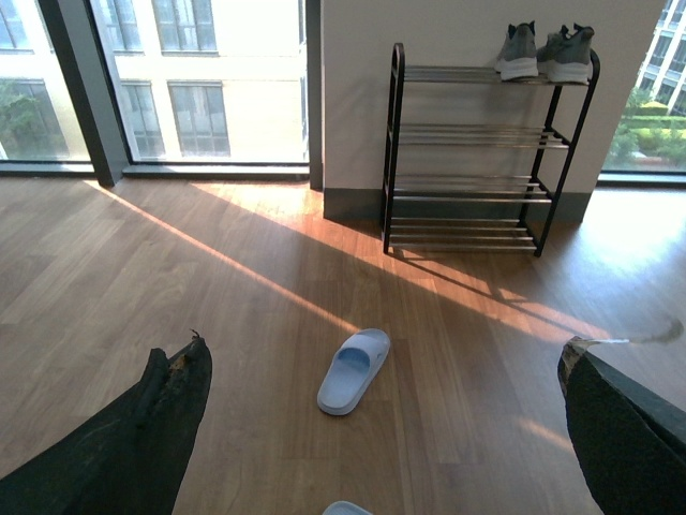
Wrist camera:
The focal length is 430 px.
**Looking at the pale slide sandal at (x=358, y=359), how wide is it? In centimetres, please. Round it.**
~8 centimetres.

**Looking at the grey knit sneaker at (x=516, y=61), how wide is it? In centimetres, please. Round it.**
~8 centimetres.

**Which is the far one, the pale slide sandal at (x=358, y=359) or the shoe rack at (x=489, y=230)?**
The shoe rack.

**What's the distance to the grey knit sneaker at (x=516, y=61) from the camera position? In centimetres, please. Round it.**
~100 centimetres.

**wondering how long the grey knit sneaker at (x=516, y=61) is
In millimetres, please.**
~125 millimetres.

